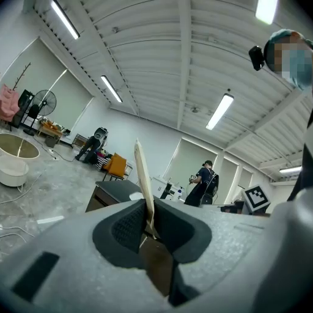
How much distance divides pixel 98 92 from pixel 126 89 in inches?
78.32

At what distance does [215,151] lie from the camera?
3402mm

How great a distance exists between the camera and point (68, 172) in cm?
159.3

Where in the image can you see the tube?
(143, 178)

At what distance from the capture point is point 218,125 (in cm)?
245.2

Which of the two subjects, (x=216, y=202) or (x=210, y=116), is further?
(x=216, y=202)

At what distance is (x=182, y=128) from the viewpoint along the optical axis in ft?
11.340

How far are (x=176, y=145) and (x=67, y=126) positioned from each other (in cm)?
482.9

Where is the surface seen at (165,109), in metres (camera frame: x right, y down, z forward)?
(0.323, -1.651, 2.999)

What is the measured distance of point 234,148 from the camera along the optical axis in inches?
118.75

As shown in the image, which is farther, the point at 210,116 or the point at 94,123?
the point at 94,123

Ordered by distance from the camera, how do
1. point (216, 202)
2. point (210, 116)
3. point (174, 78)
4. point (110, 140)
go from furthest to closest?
point (110, 140), point (216, 202), point (210, 116), point (174, 78)

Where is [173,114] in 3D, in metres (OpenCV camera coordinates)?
(0.623, -1.488, 3.046)

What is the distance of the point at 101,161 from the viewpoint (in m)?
3.026

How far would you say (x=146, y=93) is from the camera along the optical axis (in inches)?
102.70

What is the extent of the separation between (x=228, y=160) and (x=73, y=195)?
15.919 ft

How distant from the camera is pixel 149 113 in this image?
12.298 ft

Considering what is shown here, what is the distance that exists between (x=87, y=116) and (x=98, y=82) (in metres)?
1.661
